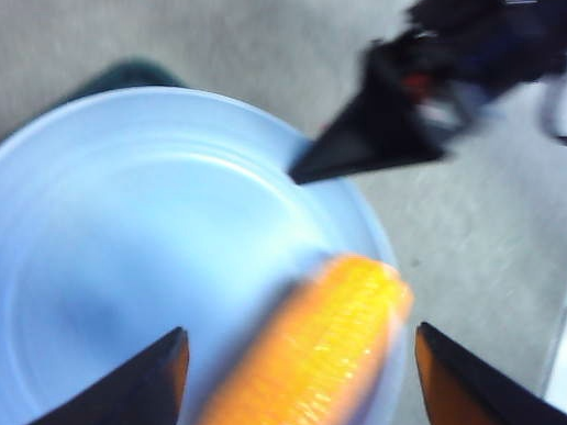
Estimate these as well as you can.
If I'm looking through this camera, how far away is the corn seen at (x=308, y=393) in meters? Answer: 0.223
Give me the range from the camera to the surface at (x=311, y=323). (Unit: meters) Answer: 0.237
What's the depth to the surface at (x=23, y=32) in meters? Answer: 0.379
Which is the closer of the two, the surface at (x=323, y=160) or the surface at (x=308, y=131)? Answer: surface at (x=323, y=160)
What distance is the surface at (x=152, y=381) from the camera at in meters? Answer: 0.099
